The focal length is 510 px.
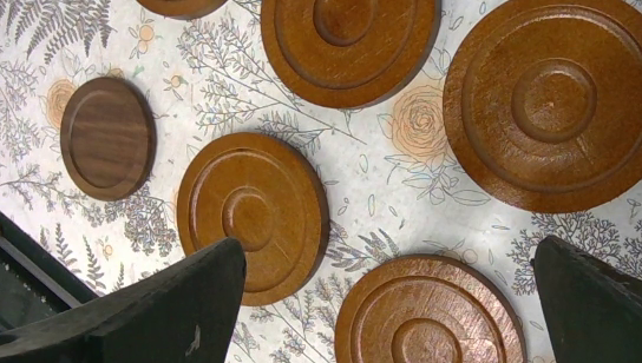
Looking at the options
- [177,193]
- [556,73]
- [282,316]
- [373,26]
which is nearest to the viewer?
[556,73]

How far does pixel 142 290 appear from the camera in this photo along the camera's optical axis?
10.6 centimetres

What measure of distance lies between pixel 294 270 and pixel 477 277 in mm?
111

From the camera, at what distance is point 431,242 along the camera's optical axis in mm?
280

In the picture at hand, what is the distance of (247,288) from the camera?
333 mm

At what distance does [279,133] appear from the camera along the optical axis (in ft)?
1.065

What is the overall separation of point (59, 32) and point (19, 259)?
0.192 metres

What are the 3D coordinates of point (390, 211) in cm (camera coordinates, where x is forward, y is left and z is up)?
(29.1, -4.0, -1.7)

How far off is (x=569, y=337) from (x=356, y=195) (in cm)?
19.3

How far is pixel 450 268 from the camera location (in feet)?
0.873

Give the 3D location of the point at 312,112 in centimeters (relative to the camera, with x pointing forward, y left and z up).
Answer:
(31.2, 0.5, 4.2)

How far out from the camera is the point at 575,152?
23.3 centimetres

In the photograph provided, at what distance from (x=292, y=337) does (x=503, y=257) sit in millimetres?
146

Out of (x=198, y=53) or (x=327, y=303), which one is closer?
(x=327, y=303)

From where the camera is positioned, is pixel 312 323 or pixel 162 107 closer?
pixel 312 323

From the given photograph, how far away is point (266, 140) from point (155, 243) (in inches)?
4.93

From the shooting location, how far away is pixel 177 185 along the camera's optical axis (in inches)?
14.50

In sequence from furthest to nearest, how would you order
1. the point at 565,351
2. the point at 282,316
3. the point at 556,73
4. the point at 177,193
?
the point at 177,193 → the point at 282,316 → the point at 556,73 → the point at 565,351

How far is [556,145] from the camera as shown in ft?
0.777

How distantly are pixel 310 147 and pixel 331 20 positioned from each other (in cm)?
7.5

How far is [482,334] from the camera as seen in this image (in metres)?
0.260

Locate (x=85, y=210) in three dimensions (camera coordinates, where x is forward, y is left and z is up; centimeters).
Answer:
(41.4, 17.7, -2.2)

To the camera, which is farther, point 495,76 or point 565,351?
point 495,76
